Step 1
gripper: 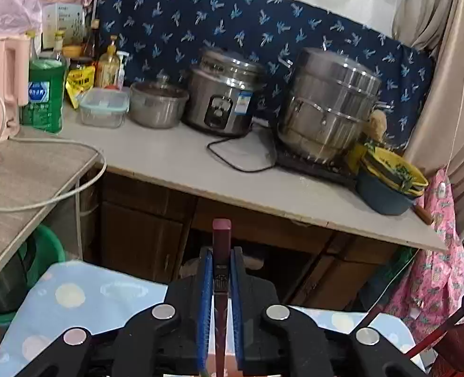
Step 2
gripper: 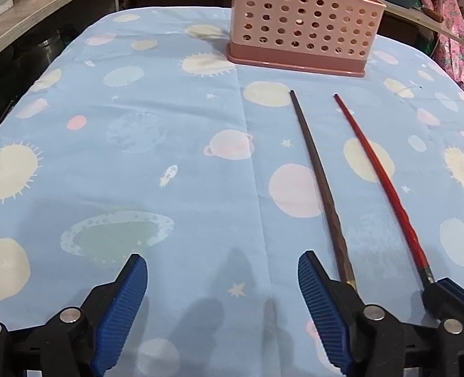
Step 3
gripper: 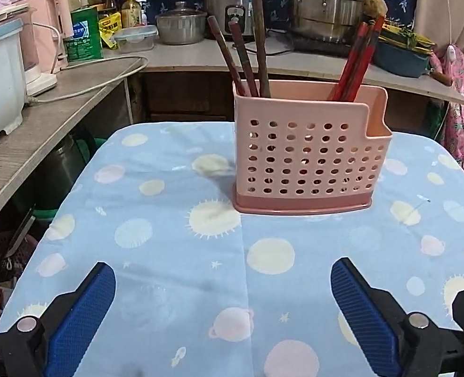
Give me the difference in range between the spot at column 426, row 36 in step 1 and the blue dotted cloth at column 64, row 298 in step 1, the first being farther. approximately 553 millimetres
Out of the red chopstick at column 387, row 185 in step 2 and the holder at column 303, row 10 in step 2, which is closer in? the red chopstick
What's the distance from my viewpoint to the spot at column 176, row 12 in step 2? approximately 433 millimetres
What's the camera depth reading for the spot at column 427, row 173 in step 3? approximately 417 millimetres
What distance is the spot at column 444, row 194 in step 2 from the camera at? approximately 222 millimetres
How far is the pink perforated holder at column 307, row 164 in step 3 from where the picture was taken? approximately 308 millimetres
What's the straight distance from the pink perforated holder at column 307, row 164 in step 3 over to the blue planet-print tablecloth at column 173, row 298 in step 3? approximately 197 millimetres
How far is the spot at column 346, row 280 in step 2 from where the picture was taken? approximately 164 millimetres
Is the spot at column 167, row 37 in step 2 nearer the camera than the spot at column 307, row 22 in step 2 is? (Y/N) N
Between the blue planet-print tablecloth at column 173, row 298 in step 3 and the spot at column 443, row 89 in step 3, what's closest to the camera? the blue planet-print tablecloth at column 173, row 298 in step 3
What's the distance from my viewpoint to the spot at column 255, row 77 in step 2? approximately 300 millimetres
